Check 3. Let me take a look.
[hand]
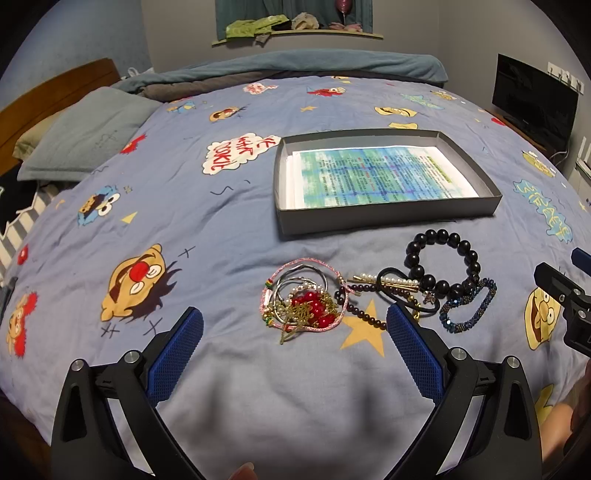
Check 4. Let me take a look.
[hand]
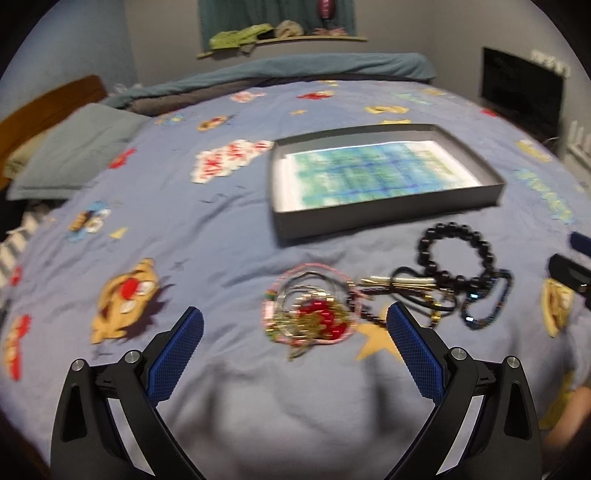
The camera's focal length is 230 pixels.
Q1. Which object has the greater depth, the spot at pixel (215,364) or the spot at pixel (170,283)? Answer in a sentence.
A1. Comparing the spot at pixel (215,364) with the spot at pixel (170,283), the object at greater depth is the spot at pixel (170,283).

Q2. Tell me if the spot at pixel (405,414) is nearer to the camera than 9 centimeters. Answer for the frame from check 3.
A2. No

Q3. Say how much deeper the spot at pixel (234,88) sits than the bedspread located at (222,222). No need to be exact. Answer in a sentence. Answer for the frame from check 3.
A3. Behind the bedspread located at (222,222), at a greater camera distance, sits the spot at pixel (234,88), by 53 centimeters.

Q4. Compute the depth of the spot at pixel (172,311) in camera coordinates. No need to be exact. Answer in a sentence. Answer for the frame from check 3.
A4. The spot at pixel (172,311) sits 19 centimeters from the camera.

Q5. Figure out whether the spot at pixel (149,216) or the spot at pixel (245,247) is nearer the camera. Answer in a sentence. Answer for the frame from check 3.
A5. The nearer to the camera, of the spot at pixel (245,247) and the spot at pixel (149,216), is the spot at pixel (245,247).

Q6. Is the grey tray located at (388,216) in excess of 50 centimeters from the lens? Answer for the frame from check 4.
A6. No

